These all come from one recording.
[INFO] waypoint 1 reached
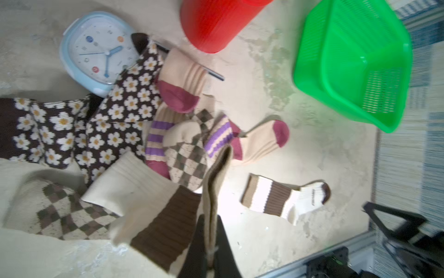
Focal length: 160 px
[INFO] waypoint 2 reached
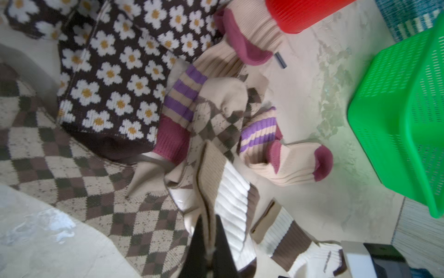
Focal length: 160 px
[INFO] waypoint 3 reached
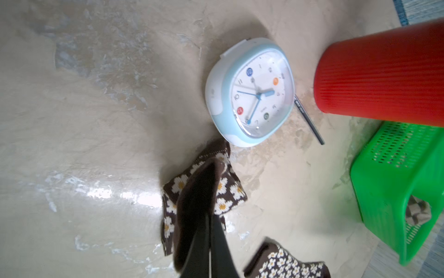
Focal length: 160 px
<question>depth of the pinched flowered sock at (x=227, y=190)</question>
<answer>approximately 16.0 cm</answer>
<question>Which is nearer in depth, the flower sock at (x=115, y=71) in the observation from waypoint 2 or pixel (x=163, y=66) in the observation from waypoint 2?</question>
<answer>the flower sock at (x=115, y=71) in the observation from waypoint 2</answer>
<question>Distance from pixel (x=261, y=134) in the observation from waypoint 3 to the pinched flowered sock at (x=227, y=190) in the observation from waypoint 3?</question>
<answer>approximately 6.4 cm</answer>
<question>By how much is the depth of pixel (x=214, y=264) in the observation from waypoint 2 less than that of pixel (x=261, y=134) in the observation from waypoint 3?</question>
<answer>10.0 cm</answer>
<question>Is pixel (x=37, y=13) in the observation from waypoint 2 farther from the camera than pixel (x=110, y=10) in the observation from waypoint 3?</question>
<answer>no</answer>
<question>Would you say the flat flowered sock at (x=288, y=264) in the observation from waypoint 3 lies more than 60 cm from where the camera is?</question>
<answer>no</answer>
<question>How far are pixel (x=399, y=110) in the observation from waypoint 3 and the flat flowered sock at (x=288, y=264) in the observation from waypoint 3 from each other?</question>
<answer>approximately 31.2 cm</answer>
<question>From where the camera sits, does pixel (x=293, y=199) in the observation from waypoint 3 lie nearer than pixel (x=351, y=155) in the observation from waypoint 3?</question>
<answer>yes</answer>
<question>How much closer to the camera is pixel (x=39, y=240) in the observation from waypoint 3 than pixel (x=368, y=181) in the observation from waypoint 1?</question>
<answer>41.4 cm</answer>
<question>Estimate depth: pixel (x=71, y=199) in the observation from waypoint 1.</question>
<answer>approximately 21.2 cm</answer>
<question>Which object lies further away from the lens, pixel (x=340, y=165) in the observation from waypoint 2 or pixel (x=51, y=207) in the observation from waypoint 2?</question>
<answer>pixel (x=340, y=165) in the observation from waypoint 2</answer>
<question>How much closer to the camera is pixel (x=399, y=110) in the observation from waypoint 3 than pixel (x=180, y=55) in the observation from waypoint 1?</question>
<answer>6.9 cm</answer>
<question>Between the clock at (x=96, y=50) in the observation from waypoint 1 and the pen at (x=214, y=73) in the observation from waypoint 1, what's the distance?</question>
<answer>approximately 18.1 cm</answer>
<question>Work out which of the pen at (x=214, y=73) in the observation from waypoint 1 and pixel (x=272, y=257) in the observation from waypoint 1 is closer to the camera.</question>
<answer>the pen at (x=214, y=73) in the observation from waypoint 1</answer>
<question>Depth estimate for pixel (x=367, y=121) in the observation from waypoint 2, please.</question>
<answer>approximately 29.9 cm</answer>
